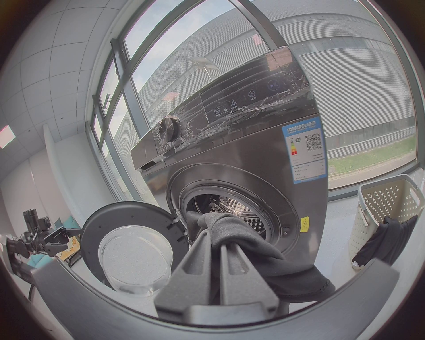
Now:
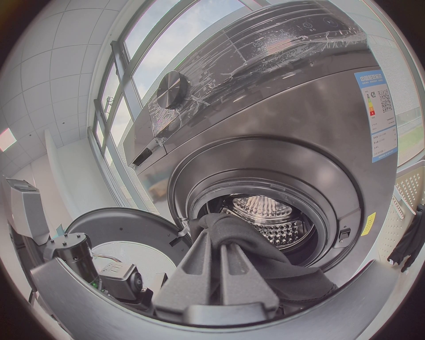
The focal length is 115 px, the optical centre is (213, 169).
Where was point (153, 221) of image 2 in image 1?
[155, 210]
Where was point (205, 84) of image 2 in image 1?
[188, 132]
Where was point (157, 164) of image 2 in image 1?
[159, 171]
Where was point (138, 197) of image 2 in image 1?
[134, 189]
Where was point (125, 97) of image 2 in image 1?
[124, 94]
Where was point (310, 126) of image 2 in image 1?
[245, 162]
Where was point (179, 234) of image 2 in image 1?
[174, 220]
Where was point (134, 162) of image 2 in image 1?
[141, 167]
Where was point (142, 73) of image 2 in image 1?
[141, 73]
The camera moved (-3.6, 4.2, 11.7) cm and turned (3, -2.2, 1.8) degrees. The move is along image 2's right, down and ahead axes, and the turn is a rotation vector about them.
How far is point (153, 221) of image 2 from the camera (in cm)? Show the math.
Same point in image 1: (155, 210)
Lens distortion: too large to triangulate
Estimated depth ≈ 26.7 cm
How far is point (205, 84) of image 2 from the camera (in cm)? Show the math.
Same point in image 1: (188, 132)
Lens distortion: too large to triangulate
Estimated depth ≈ 12.5 cm
